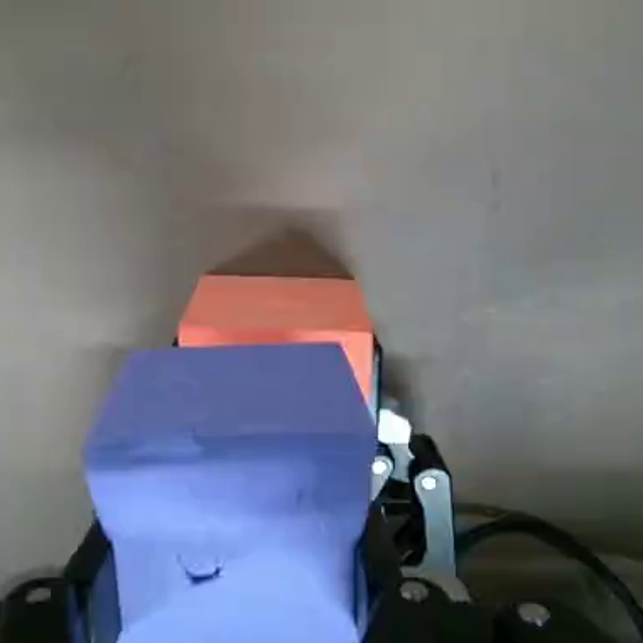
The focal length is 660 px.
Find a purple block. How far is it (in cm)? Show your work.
Pixel: (230, 454)
Edges: (100, 518), (365, 509)
Apparent size = sqrt((365 - 100)^2 + (518 - 509)^2) = 265 px
Actual size ≈ 5.5 cm
Distance = focal length * actual size / apparent size = 660 * 5.5 / 265 = 13.7 cm
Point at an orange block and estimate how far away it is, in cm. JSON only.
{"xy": [233, 309], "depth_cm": 22.5}
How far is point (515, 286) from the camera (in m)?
0.260
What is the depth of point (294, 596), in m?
0.143
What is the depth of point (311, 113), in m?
0.242
